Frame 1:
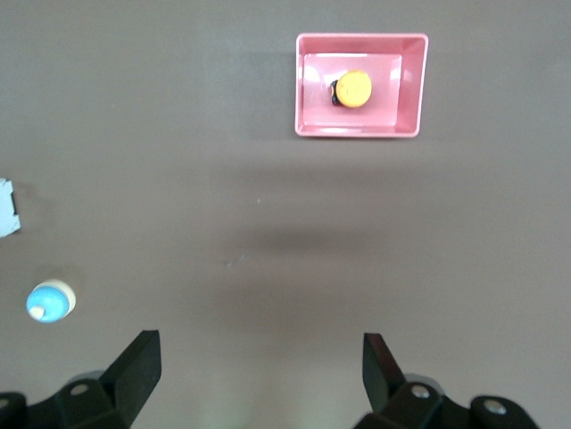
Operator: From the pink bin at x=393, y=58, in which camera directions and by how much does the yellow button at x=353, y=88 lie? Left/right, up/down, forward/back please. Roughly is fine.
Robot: Left 0.06 m, down 0.06 m, back 0.06 m.
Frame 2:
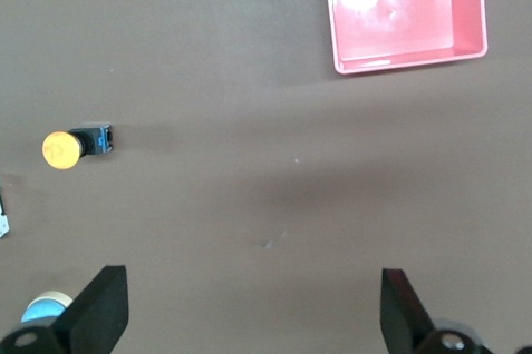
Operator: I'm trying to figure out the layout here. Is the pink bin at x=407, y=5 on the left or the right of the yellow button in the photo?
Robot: Right.
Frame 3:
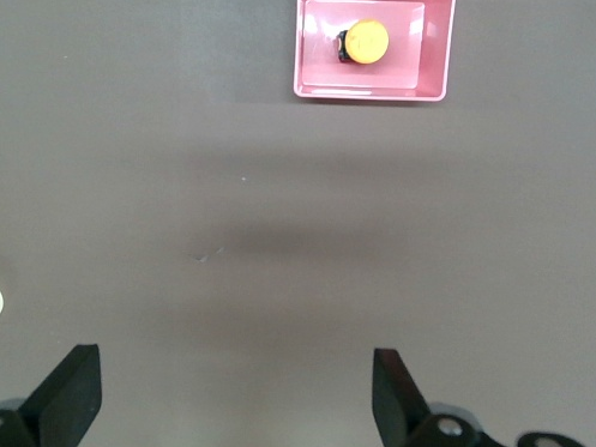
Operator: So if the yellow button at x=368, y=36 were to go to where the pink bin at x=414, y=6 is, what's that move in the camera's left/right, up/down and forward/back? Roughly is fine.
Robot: Right 0.06 m, up 0.06 m, forward 0.07 m.
